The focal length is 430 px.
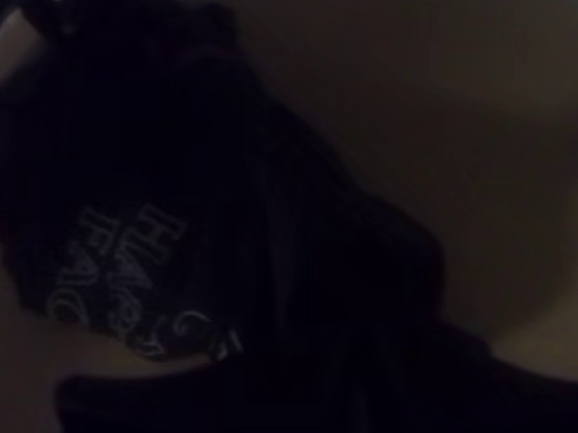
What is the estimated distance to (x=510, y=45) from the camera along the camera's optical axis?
1.082 ft

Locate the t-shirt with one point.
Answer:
[175, 173]

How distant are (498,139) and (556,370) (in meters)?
0.17

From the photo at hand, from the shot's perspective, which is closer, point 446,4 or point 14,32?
point 446,4

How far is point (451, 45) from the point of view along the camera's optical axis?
13.43 inches

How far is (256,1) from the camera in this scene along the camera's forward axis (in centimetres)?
42.6

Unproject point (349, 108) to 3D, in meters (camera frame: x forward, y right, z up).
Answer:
(0.327, 0.046, 0.084)

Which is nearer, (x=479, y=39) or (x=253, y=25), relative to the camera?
(x=479, y=39)

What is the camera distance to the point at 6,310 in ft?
1.02

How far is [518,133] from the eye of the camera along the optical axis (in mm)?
286

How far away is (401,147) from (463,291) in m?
0.12

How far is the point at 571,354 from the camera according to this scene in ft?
0.68

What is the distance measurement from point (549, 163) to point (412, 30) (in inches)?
7.04

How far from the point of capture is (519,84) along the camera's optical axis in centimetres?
30.7

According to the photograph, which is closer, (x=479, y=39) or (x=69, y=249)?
(x=69, y=249)

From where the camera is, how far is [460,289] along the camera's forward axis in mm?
245

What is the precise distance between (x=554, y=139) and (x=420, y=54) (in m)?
0.14

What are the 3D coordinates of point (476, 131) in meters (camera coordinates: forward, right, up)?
(0.294, 0.138, 0.064)
